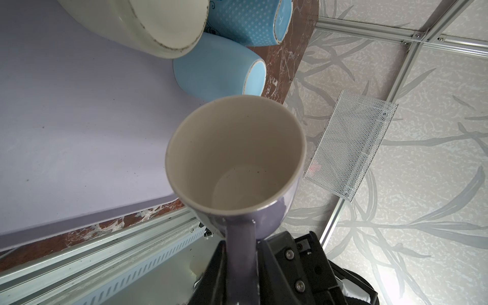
**Question:** To withdraw sideways from the blue mug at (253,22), should the gripper move to the left or to the right?
**Answer:** left

**Question:** If the gripper's fingertips can travel only 0.42 inches, is the handle out of reach? Return a boolean.
**Answer:** True

**Question:** Compared with the blue mug, is the handle farther from the camera or closer to it?
**Answer:** closer

